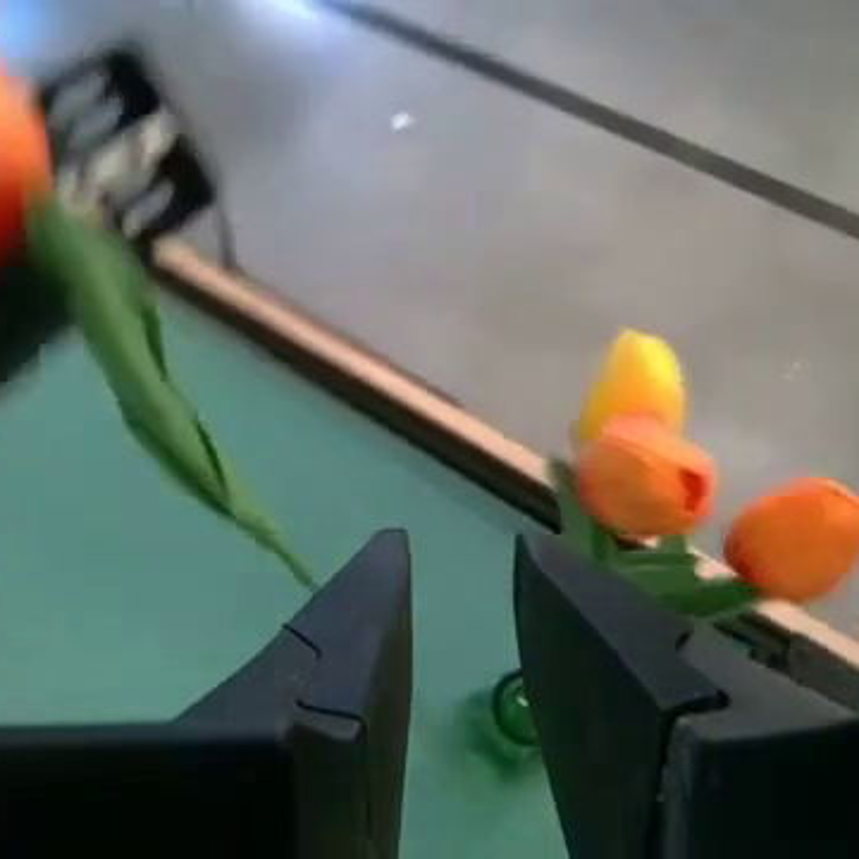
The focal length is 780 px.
**Question:** Reading the scene left to right like a line of text, which comes first, the orange tulip near (805, 528) or the yellow-orange tulip near (640, 385)?
**Answer:** the yellow-orange tulip

**Question:** Facing the lens head-on, would the orange tulip near (805, 528) be off to your left or right?
**Answer:** left

